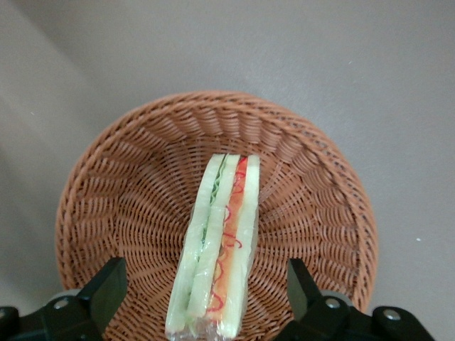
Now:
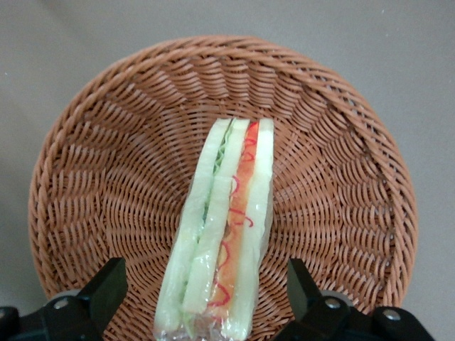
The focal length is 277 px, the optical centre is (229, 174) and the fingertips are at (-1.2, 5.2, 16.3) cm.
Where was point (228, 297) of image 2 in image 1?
[221, 304]
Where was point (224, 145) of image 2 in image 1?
[218, 179]
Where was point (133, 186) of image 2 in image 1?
[142, 209]
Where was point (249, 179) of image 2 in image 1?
[238, 208]
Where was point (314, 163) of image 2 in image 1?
[295, 189]
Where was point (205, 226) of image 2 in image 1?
[204, 249]
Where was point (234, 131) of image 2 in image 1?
[227, 166]
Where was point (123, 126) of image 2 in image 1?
[134, 159]
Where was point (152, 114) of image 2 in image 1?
[158, 148]
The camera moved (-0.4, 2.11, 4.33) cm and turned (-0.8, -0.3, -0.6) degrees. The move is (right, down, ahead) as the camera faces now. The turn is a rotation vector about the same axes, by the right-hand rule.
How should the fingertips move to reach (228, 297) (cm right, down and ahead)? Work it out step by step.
In image 1: (221, 304)
Lens distortion: small
With the camera's turn undone = (221, 304) rotated by (0.8, 0.3, 0.6) degrees = (221, 299)
Shift in x = 221 - 228 = -7 px, too small to triangulate
Estimated depth ≈ 13.9 cm
Right of the camera = (x - centre x) · depth / focal length = (228 - 229) · 13.9 / 277 = -0.1 cm
Down from the camera = (y - centre y) · depth / focal length = (297 - 174) · 13.9 / 277 = 6.2 cm
From the fingertips = (right, down, depth) - fingertips = (-0.1, 6.2, 13.9) - (-1.2, 5.2, 16.3) = (1.1, 1.0, -2.4) cm
Is that point where the fingertips would close? maybe
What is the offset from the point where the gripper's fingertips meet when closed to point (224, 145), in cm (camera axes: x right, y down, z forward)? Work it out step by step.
In image 1: (218, 179)
Lens distortion: small
With the camera's turn undone = (218, 179) rotated by (0.8, 0.3, 0.6) degrees = (219, 175)
Shift in y = 175 - 145 = 30 px
Pixels from centre = 175 - 174 = 1 px
Depth = (focal length · move down - pixels from centre · move ahead) / shift = (277 · 2.11 - 1 · 4.33) / 30 = (584.47 - 4.33) / 30 = 580.14 / 30 = 19.3 cm
Right of the camera = (x - centre x) · depth / focal length = (224 - 229) · 19.3 / 277 = -0.3 cm
Down from the camera = (y - centre y) · depth / focal length = (145 - 174) · 19.3 / 277 = -2.0 cm
From the fingertips = (right, down, depth) - fingertips = (-0.3, -2.0, 19.3) - (-1.2, 5.2, 16.3) = (0.9, -7.2, 3.0) cm
Is that point where the fingertips would close? no
